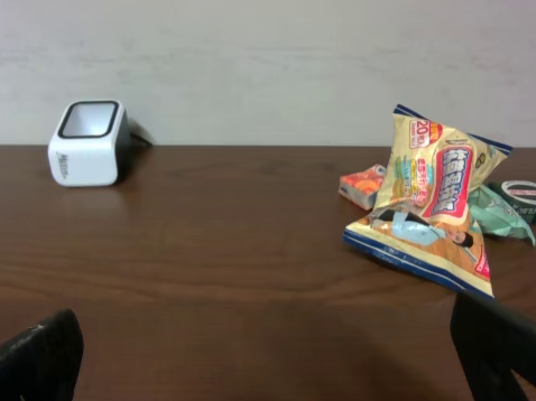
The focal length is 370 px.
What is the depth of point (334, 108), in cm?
58.2
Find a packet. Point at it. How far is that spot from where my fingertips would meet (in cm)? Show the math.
Where the fingertips would meet: at (255, 333), depth: about 9.5 cm
Packet: at (499, 220), depth: about 37.7 cm
Ahead = object depth - fingertip depth = 37.7 - 9.5 = 28.2 cm
Right of the fingertips: about 25.5 cm
Down from the fingertips: about -1.4 cm
Straight-line distance = sqrt(ahead^2 + right^2 + down^2) = sqrt(28.2^2 + 25.5^2 + (-1.4)^2) = 38.0 cm
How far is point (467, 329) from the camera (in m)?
0.09
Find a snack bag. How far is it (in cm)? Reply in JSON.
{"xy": [419, 231], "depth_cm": 32.4}
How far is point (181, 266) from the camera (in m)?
0.36
